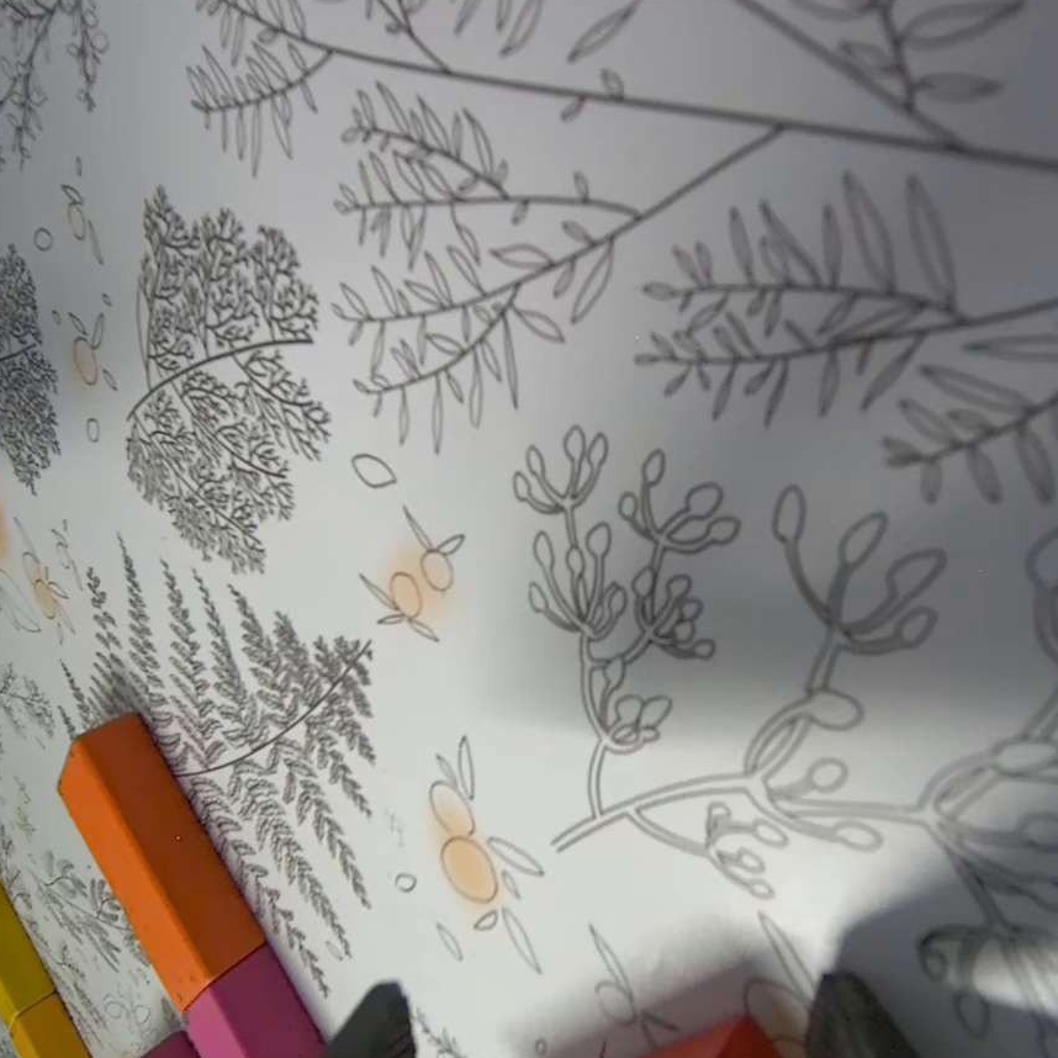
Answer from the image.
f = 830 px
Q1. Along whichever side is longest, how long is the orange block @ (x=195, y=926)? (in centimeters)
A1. 5.9 centimetres

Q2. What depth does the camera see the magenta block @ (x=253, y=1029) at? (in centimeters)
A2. 17.6 centimetres

